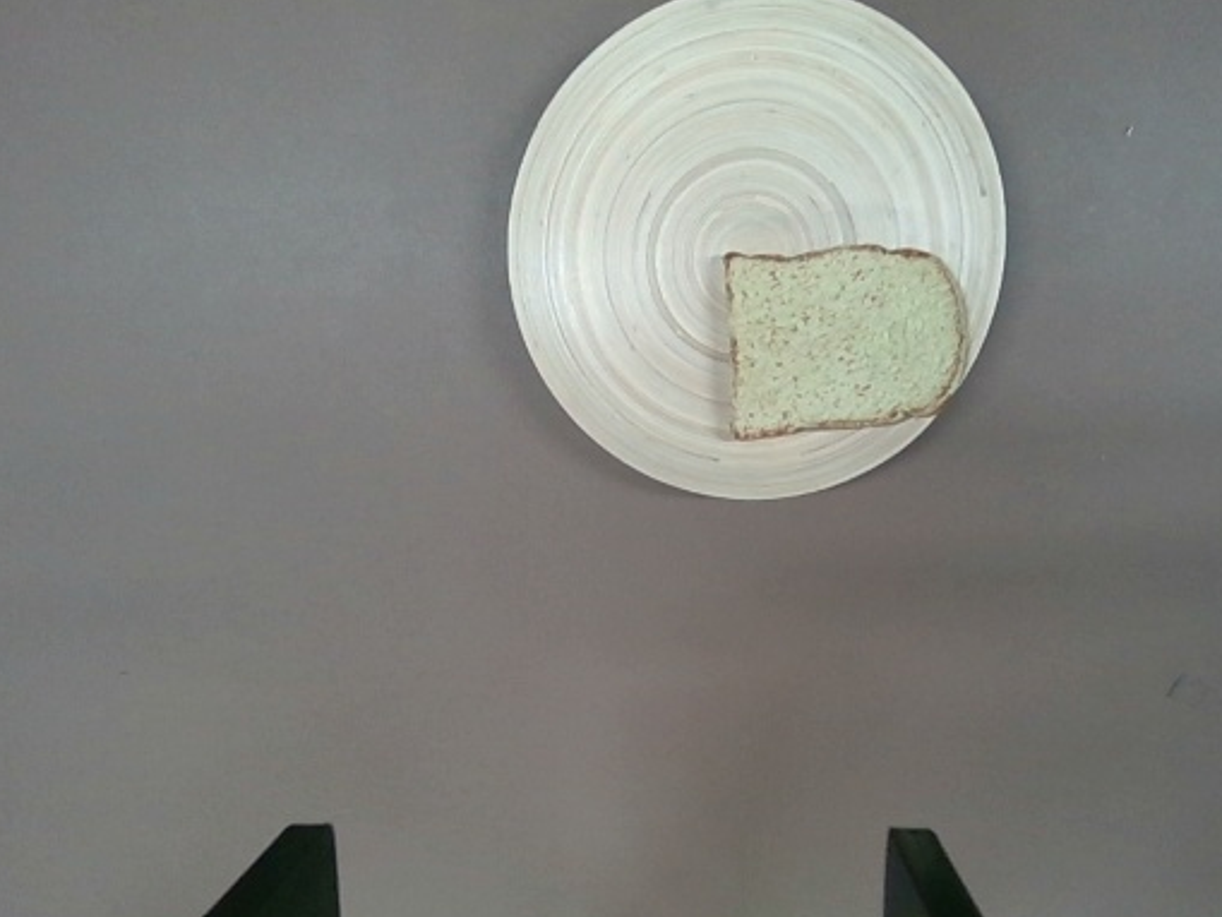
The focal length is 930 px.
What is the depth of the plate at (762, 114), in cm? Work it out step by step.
Real size ≈ 30.2 cm
Opposite edges: (510, 241), (1004, 241)
Size in the image = 1004 − 510 = 494 px
Distance from the camera = focal length × real size / size in the image = 930 × 30.2 / 494 = 56.9 cm
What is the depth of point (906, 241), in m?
0.58
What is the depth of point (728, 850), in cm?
70.3
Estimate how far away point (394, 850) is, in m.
0.71
